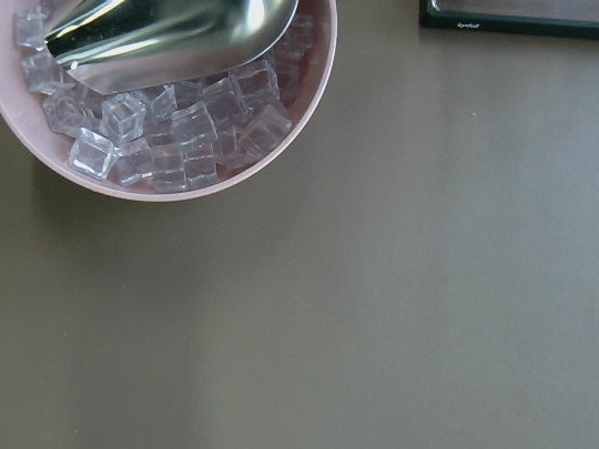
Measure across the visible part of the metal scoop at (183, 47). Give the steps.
True span ~ 12.7 cm
Opposite edges: (48, 47), (270, 47)
Span in pixels = 270 - 48 = 222 px
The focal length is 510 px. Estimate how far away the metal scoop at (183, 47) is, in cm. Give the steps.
Distance = focal length * true span / span in pixels = 510 * 12.7 / 222 = 29.2 cm
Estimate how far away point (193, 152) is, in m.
0.32
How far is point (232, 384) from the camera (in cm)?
36.5
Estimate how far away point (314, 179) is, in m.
0.37
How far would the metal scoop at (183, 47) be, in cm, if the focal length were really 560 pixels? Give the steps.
Distance = focal length * true span / span in pixels = 560 * 12.7 / 222 = 32.0 cm
